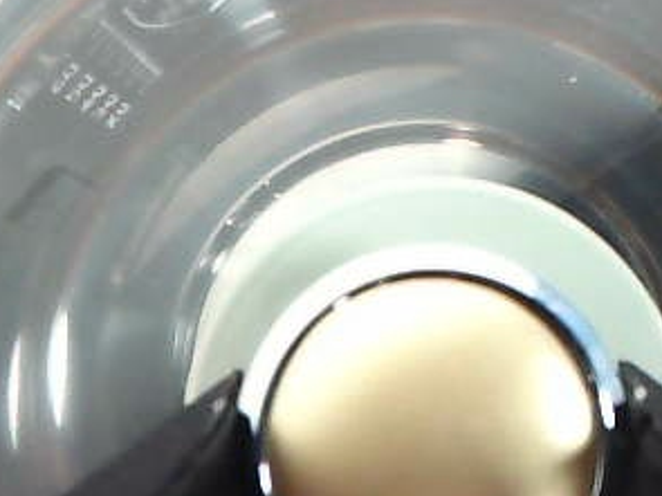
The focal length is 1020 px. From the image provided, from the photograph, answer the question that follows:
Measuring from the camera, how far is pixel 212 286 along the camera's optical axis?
6.78 inches

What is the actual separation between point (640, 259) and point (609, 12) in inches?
1.84

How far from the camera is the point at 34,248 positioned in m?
0.181

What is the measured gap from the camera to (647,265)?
0.615 ft

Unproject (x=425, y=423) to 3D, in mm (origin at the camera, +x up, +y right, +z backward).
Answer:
(-20, 11, -114)

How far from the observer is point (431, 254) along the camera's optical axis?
0.380ft

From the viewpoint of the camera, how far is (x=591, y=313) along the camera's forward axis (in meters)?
0.129

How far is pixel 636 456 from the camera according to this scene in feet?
0.389

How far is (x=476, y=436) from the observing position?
11.4 centimetres

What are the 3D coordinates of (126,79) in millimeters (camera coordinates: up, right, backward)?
(29, -35, -178)

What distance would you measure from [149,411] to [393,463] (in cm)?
8.4

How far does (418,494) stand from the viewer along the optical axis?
0.114 m

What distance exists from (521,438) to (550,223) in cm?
3.1

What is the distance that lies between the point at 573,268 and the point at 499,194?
0.014 m

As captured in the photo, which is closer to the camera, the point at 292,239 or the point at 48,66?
the point at 292,239
